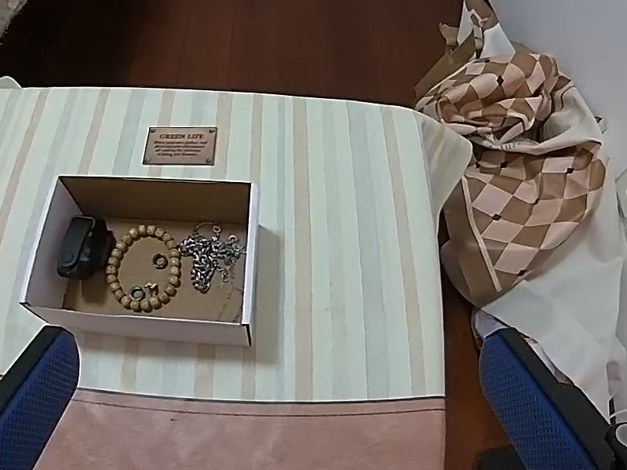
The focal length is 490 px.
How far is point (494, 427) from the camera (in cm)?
73.2
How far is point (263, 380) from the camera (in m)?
0.378
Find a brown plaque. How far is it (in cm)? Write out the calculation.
Pixel: (179, 145)
Opposite edges: (144, 145), (215, 145)
Apparent size = 215 − 144 = 71 px
Physical size ≈ 7.6 cm
Distance = focal length × physical size / apparent size = 490 × 7.6 / 71 = 52.5 cm
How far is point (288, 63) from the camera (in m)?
1.201
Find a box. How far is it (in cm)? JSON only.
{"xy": [150, 326], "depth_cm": 35.1}
